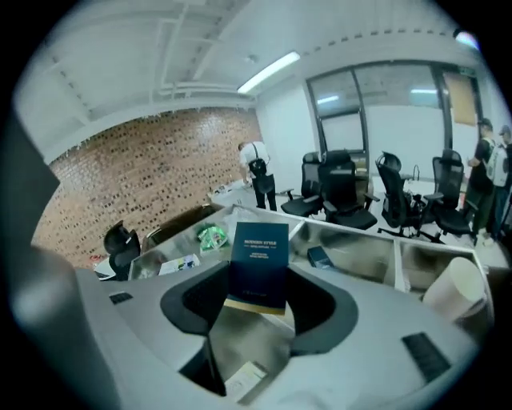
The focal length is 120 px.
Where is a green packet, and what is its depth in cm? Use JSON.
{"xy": [213, 235], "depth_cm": 40.1}
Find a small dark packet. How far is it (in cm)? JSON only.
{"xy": [320, 257], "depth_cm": 23.5}
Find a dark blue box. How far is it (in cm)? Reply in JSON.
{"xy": [259, 260], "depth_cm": 10.1}
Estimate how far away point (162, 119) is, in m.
1.466
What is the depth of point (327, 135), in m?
2.094
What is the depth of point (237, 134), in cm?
245.1
